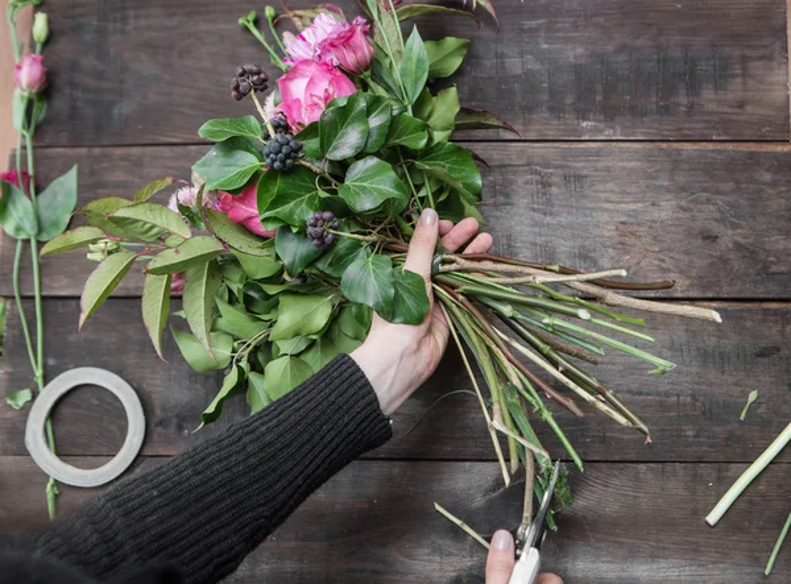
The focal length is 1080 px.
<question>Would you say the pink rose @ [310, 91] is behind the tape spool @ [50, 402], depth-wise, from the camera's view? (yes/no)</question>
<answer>No.</answer>
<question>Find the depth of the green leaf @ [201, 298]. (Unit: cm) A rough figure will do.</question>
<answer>Approx. 88 centimetres.</answer>
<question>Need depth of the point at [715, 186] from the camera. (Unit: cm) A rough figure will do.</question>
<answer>Approx. 98 centimetres.</answer>
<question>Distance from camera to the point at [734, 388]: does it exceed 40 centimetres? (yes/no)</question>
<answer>Yes.</answer>
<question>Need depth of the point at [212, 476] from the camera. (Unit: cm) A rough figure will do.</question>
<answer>Approx. 83 centimetres.</answer>
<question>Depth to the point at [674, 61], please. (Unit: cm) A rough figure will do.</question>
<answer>Approx. 99 centimetres.</answer>
